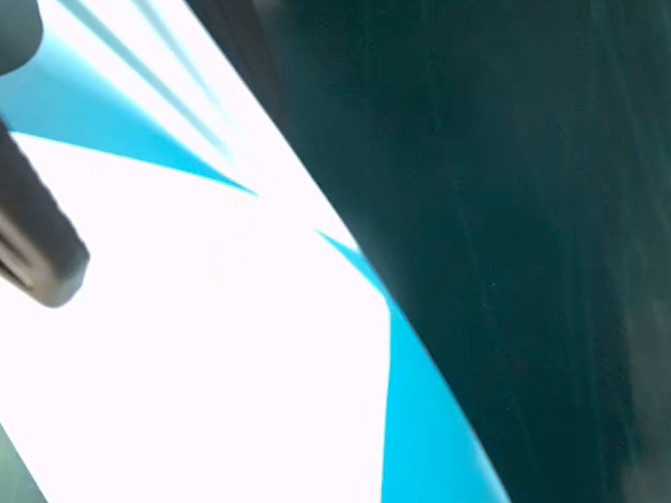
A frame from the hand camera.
<question>How far is the bright sheet at pixel (203,426) from where the picture was taken (mm)? Leave out the unit.</question>
<answer>145</answer>
<question>depth from camera for the point at (598,445)
Answer in mm. Leave out the unit.</question>
<answer>100</answer>
<question>Can you see whether the point at (629,424) or the point at (387,143) is farther from the camera?</question>
<answer>point at (387,143)</answer>
<question>Depth reading at the point at (465,38) (mm)? Leave out the unit.</question>
<answer>109</answer>
